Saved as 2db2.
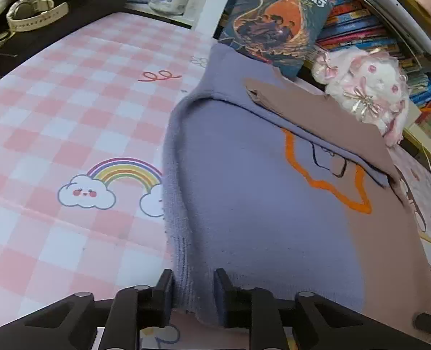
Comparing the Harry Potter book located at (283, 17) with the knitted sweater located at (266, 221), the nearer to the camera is the knitted sweater.
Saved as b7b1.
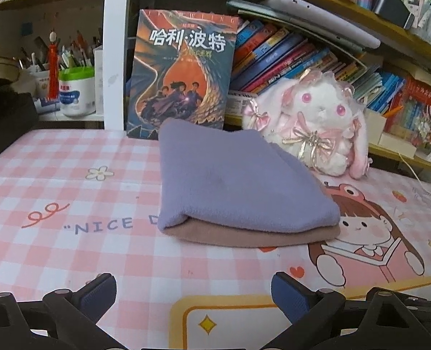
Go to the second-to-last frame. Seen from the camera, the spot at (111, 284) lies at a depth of 14.2 cm.
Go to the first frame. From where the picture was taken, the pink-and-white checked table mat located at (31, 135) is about 18.9 cm away.
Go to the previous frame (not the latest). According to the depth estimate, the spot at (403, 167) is 49.2 cm from the camera.
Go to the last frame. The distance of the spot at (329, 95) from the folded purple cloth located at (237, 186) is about 25.4 cm.
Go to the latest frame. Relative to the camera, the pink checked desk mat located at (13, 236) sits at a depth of 22.1 cm.
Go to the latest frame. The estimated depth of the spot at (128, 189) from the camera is 32.4 cm.
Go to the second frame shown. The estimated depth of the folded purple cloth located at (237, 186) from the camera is 27.8 cm.
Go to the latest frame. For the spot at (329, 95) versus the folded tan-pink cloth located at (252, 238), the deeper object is the spot at (329, 95).
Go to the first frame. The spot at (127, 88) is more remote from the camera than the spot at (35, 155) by 9.9 cm.
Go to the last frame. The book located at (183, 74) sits 41.3 cm from the camera.
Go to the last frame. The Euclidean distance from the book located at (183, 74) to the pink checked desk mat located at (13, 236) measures 33.6 cm.
